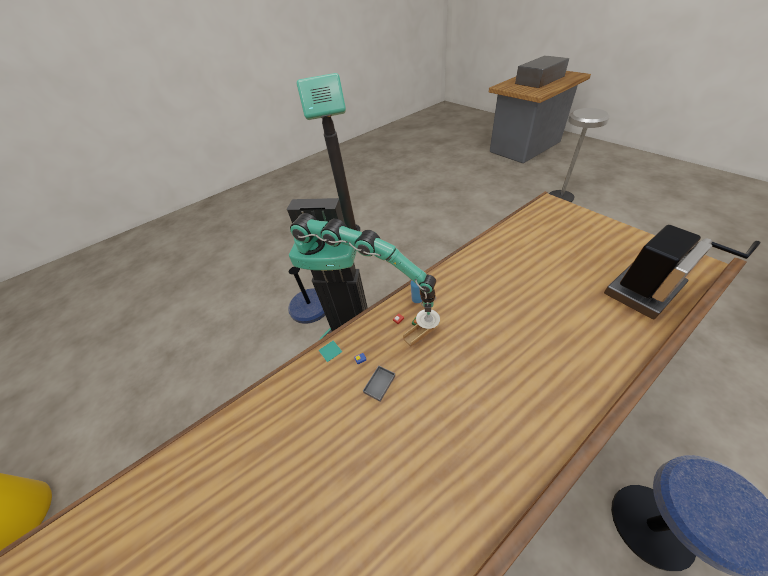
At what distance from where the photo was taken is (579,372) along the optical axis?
135.0 centimetres

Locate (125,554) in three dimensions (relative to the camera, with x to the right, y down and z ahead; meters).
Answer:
(-0.908, 0.936, 1.086)

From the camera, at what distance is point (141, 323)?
3020mm

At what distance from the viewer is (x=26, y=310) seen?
10.943ft

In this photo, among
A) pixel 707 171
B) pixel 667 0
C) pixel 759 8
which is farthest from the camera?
pixel 707 171

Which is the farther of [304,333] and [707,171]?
[707,171]

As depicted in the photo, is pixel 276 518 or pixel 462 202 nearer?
pixel 276 518

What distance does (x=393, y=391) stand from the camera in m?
1.38

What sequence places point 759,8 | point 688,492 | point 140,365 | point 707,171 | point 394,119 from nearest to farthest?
point 688,492 → point 140,365 → point 759,8 → point 707,171 → point 394,119

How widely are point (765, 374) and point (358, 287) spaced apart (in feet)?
9.15

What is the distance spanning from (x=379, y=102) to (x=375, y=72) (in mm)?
456

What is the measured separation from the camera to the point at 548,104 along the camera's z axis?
387.6cm

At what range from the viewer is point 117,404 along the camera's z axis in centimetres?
245.1

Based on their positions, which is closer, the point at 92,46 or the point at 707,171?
the point at 92,46

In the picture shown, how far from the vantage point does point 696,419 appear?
6.370 feet

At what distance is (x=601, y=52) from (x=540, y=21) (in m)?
1.00

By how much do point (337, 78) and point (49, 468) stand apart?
124.27 inches

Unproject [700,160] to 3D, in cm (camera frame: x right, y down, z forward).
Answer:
(389.2, -156.8, 380.0)

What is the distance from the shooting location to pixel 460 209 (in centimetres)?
373.0

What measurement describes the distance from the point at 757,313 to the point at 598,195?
5.965ft

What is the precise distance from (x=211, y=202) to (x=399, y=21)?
13.546 ft

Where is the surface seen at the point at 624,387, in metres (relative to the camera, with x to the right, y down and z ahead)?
(1.001, 0.414, 1.286)

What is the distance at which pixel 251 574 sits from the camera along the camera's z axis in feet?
3.32
